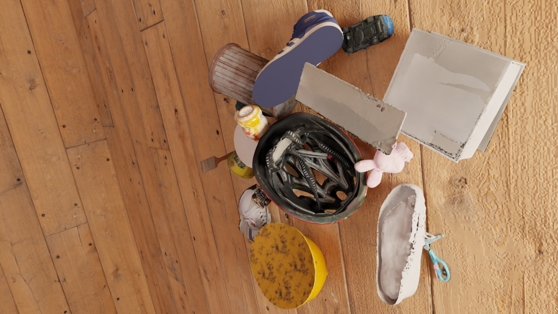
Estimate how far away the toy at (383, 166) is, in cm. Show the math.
Edge pixels: (357, 171), (405, 143)
Physical size parallel to the image plane ≈ 11.0 cm
Size in pixels = sqrt((405 - 357)^2 + (171 - 143)^2) = 56 px
Focal length ≈ 400 px
Distance from the camera = focal length * physical size / size in pixels = 400 * 11.0 / 56 = 78.6 cm
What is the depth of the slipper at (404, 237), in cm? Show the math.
Edge pixels: (402, 184), (398, 303)
Physical size parallel to the image plane ≈ 24.1 cm
Size in pixels = sqrt((402 - 398)^2 + (303 - 184)^2) = 119 px
Distance from the camera = focal length * physical size / size in pixels = 400 * 24.1 / 119 = 81.0 cm
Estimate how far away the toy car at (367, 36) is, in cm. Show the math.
Edge pixels: (341, 45), (394, 25)
Physical size parallel to the image plane ≈ 10.7 cm
Size in pixels = sqrt((394 - 341)^2 + (45 - 25)^2) = 57 px
Distance from the camera = focal length * physical size / size in pixels = 400 * 10.7 / 57 = 75.1 cm
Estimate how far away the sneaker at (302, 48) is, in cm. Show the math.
Edge pixels: (334, 18), (254, 100)
Physical size parallel to the image plane ≈ 24.4 cm
Size in pixels = sqrt((334 - 254)^2 + (100 - 18)^2) = 115 px
Distance from the camera = focal length * physical size / size in pixels = 400 * 24.4 / 115 = 84.9 cm
